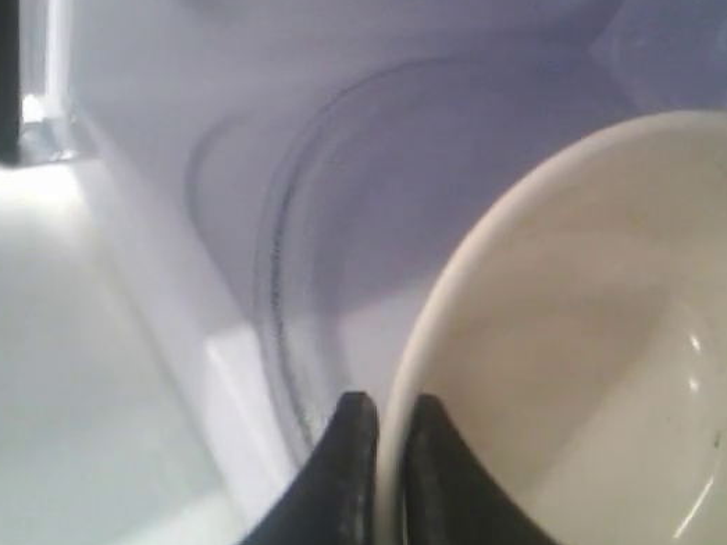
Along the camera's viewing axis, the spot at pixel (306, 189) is 12.5 inches out.
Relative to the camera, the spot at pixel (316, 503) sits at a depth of 3.2 inches.
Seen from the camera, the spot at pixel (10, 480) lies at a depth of 7.9 inches.
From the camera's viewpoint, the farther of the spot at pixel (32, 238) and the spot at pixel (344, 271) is the spot at pixel (344, 271).
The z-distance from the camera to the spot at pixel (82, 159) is 11.0 inches.
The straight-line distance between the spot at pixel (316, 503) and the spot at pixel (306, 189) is 9.7 inches.
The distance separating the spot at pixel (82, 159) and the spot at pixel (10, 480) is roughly 5.2 inches.
